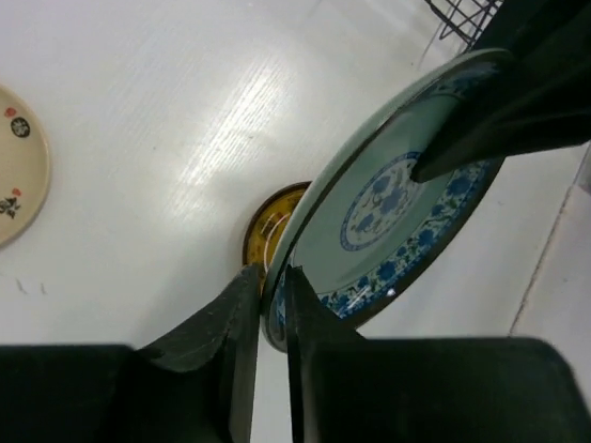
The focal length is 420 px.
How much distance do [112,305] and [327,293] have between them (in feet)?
0.788

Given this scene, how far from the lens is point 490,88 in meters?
0.162

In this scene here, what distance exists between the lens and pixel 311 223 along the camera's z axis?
0.161 meters

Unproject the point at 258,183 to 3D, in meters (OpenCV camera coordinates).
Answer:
(-0.037, -0.038, 0.418)

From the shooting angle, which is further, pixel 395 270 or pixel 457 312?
pixel 457 312

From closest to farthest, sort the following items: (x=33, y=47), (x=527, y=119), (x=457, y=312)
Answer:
(x=527, y=119) < (x=33, y=47) < (x=457, y=312)

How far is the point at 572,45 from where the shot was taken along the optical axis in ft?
0.455

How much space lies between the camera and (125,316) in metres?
0.370

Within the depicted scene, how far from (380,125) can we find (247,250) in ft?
0.938

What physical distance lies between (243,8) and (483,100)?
0.339 metres

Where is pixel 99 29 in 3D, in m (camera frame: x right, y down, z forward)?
(-0.180, -0.176, 0.382)

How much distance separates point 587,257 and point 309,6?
1.536ft

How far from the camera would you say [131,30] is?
39.1 cm

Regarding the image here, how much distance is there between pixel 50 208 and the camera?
1.177 feet

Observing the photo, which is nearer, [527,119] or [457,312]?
[527,119]

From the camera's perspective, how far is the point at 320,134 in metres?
0.443

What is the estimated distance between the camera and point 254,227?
0.403 meters

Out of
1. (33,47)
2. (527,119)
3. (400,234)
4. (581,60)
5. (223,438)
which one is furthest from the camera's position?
(33,47)

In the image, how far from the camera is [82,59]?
0.376 meters

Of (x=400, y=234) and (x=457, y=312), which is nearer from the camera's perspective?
(x=400, y=234)

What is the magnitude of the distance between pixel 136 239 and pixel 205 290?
79 millimetres

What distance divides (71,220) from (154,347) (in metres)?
0.331

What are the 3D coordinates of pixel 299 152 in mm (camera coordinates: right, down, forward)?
(4, -71, 434)
